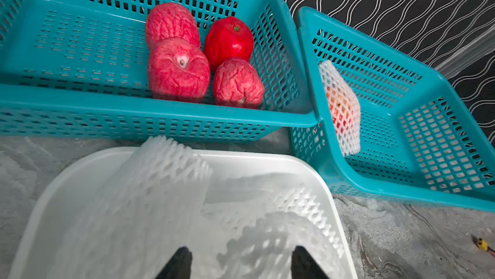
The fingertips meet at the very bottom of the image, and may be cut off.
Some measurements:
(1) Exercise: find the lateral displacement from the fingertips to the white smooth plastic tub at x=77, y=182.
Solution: 12.2 centimeters left.
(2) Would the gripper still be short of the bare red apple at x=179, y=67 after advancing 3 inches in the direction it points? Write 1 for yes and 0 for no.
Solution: 1
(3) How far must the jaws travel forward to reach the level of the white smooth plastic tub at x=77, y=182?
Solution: 5.7 centimeters.
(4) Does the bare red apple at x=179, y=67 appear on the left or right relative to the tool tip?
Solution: Left.
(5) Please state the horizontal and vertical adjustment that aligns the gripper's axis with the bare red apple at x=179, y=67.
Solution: 7.1 centimeters left / 6.1 centimeters up.
